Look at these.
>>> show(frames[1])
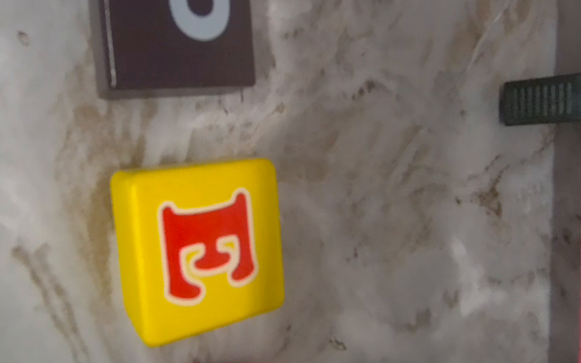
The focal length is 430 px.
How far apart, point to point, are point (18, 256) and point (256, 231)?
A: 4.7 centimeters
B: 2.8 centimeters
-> A
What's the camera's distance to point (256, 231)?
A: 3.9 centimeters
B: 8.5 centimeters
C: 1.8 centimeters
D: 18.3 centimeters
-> B
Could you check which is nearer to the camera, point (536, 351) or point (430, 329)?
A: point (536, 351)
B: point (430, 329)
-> B
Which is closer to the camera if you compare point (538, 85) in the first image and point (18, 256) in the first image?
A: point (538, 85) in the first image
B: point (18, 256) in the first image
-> B
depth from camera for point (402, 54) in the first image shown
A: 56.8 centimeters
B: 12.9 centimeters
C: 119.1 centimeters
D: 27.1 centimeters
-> B
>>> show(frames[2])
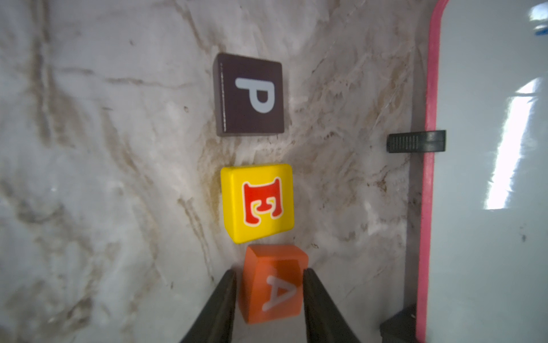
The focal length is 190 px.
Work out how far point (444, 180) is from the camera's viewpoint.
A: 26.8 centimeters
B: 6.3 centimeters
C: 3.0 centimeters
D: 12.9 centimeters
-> D
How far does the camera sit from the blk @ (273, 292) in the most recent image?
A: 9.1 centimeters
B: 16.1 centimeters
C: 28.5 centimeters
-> A
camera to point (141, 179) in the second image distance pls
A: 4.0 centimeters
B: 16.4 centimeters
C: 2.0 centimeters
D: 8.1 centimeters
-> D
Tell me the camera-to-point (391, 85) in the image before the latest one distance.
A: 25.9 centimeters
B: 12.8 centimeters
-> B
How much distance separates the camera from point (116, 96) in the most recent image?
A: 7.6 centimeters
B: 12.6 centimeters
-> A
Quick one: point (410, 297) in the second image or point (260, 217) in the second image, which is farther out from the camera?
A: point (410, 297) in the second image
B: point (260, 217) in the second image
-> A
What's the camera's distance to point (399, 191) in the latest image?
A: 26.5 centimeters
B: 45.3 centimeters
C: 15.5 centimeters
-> C
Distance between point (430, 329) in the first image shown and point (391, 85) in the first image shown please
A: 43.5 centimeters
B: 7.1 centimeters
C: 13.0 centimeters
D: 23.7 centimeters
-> B
